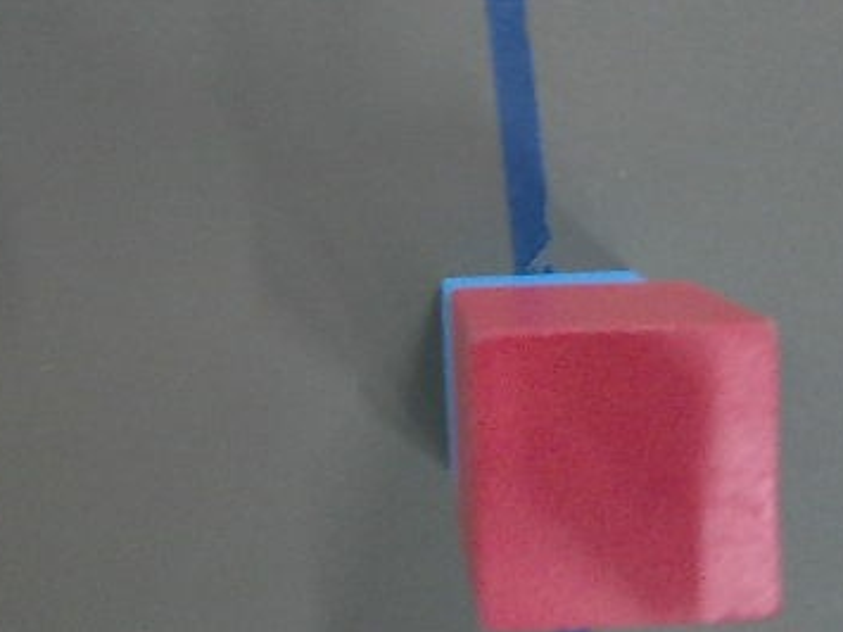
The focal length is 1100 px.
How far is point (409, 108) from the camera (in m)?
0.268
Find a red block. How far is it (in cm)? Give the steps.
Position in the image: (618, 402)
Opposite edges: (460, 457), (778, 453)
Size in the image = √((778 - 460)² + (457 - 453)²) = 318 px
True size ≈ 5.1 cm
Depth = focal length · true size / size in the image = 1100 · 5.1 / 318 = 17.6 cm
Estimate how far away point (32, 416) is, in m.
0.268
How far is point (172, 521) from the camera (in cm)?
27.1
